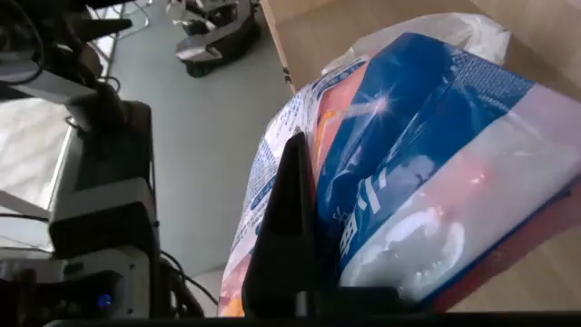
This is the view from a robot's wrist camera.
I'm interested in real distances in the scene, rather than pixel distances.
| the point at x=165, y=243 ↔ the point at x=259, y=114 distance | 0.90 m. |
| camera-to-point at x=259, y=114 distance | 1.83 m. |
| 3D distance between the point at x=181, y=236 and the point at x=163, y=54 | 1.76 m. |
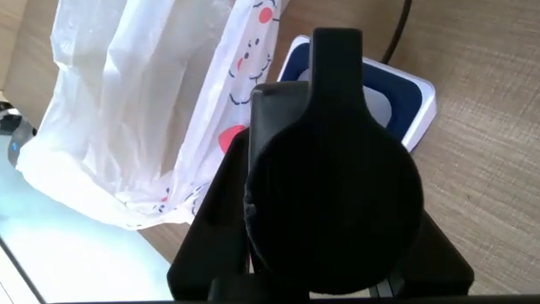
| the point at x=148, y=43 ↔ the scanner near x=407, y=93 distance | 0.25 m. |
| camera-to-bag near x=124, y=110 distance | 0.30 m. |
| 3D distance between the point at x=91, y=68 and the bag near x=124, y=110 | 0.05 m. |
